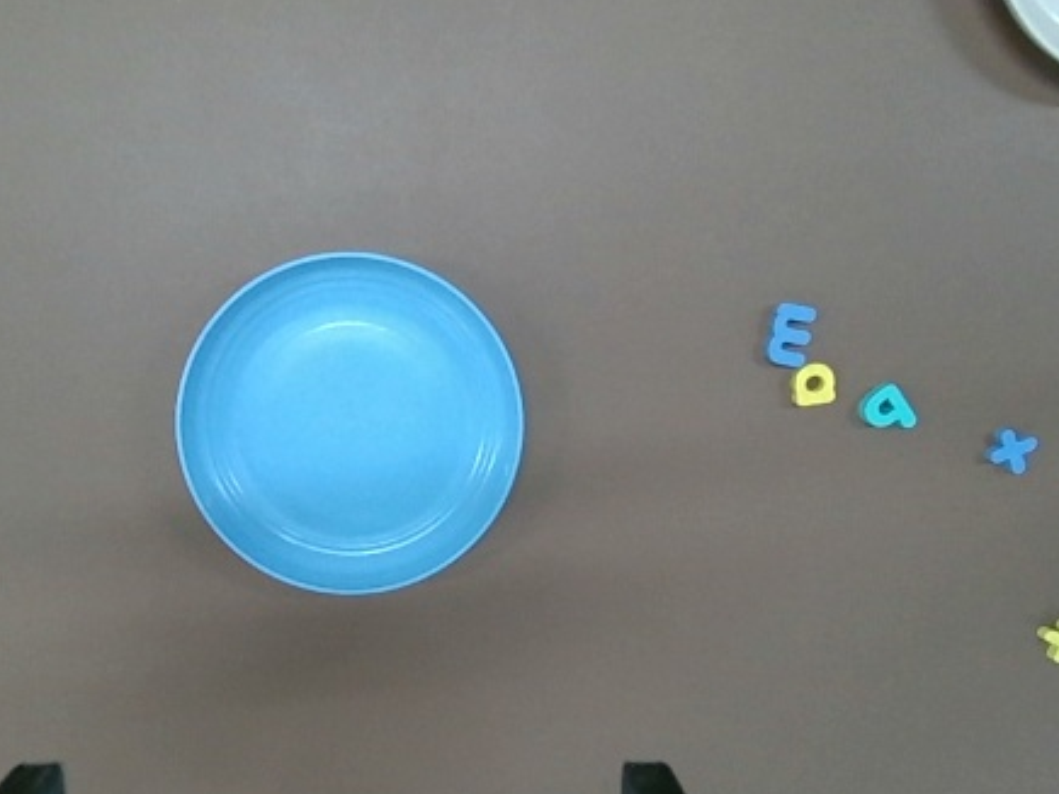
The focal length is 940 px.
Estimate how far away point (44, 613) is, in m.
0.569
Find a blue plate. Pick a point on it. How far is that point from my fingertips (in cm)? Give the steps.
Where the fingertips would meet: at (346, 784), depth ≈ 16.4 cm
Blue plate: at (346, 399), depth ≈ 55.2 cm
Ahead = object depth − fingertip depth = 55.2 − 16.4 = 38.8 cm
Right of the fingertips ≈ -2.5 cm
Down from the fingertips ≈ -7.9 cm
Total distance = √(ahead² + right² + down²) = √(38.8² + (-2.5)² + (-7.9)²) = 39.7 cm
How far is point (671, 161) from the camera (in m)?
0.547
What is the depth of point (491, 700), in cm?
59.1
